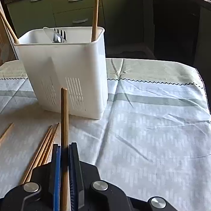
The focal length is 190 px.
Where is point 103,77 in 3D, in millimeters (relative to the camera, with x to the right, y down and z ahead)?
(-3, -45, 302)

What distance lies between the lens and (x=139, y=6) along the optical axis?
5.333 feet

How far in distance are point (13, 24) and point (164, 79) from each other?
161.4 centimetres

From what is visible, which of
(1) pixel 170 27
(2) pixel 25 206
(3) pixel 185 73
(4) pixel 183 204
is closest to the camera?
(2) pixel 25 206

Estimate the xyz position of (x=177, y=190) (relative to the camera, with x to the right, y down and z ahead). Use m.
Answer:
(0.113, 0.122, 0.243)

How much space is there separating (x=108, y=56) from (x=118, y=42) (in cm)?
18.2

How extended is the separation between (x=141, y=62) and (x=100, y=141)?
26.6 centimetres

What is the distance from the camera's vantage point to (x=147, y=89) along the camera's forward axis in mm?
406

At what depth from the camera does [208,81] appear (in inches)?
38.07

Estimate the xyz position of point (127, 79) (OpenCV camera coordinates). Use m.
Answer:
(0.054, -0.061, 0.434)

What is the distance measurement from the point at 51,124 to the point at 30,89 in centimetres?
13.9

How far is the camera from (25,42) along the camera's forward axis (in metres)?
0.294

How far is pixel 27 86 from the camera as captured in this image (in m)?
0.439

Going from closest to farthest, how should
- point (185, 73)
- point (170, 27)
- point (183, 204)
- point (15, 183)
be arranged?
point (183, 204)
point (15, 183)
point (185, 73)
point (170, 27)

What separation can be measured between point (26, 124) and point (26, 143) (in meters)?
0.047

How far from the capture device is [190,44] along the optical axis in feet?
3.468

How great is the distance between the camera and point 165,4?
1190mm

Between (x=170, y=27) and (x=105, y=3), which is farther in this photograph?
(x=105, y=3)

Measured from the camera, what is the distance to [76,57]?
257mm

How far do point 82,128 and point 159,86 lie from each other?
0.199 metres

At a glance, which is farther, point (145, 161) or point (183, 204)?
point (145, 161)

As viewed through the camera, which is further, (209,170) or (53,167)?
(209,170)

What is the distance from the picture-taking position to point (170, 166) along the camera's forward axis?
0.894ft
